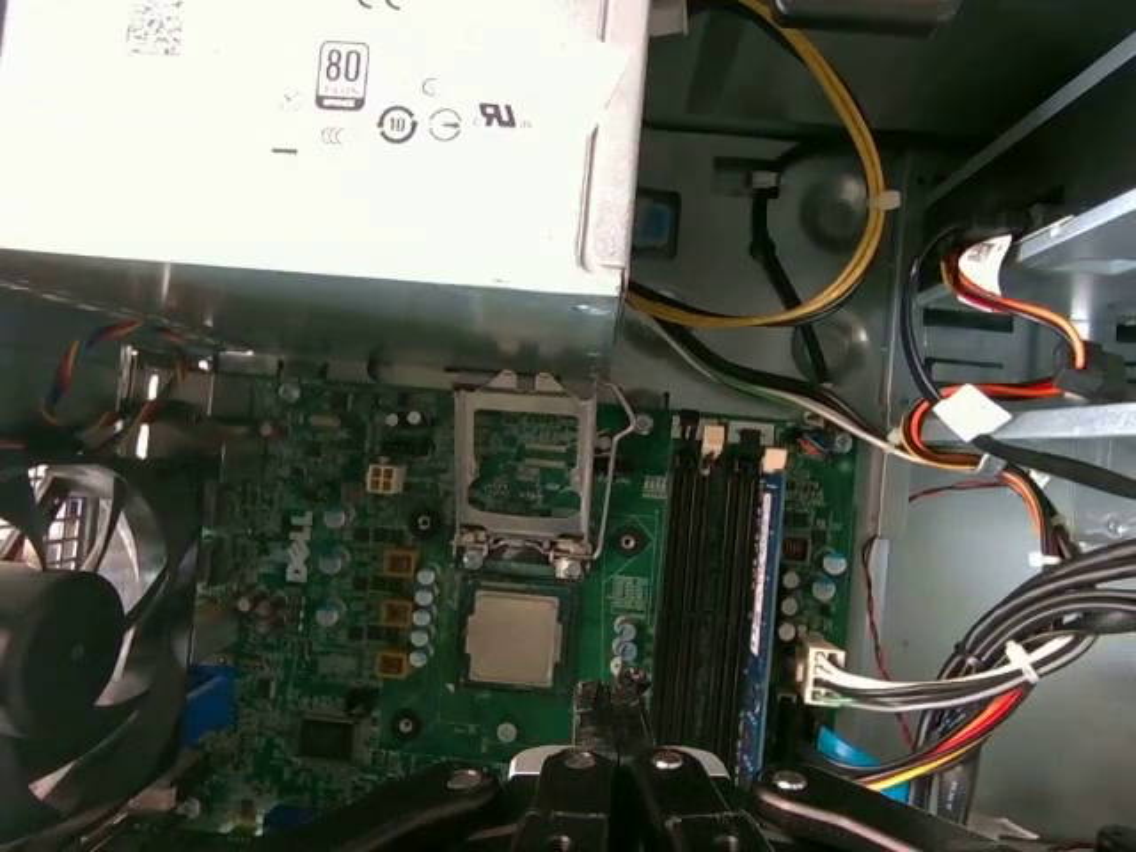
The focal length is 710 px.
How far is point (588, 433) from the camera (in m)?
0.234
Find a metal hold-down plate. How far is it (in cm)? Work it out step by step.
Location: (561, 536)
Endpoints: (456, 472), (591, 476)
Apparent span = sqrt((591 - 456)^2 + (476 - 472)^2) = 135 px
Real span: about 4.7 cm
Distance = focal length * real span / apparent span = 710 * 4.7 / 135 = 24.7 cm
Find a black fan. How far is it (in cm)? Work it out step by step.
Location: (96, 604)
Endpoints: (100, 460), (100, 819)
Apparent span = 819 - 460 = 359 px
Real span: about 9.3 cm
Distance = focal length * real span / apparent span = 710 * 9.3 / 359 = 18.4 cm
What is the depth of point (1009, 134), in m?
0.205
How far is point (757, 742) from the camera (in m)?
0.225
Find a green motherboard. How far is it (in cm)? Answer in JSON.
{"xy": [396, 652], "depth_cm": 25.3}
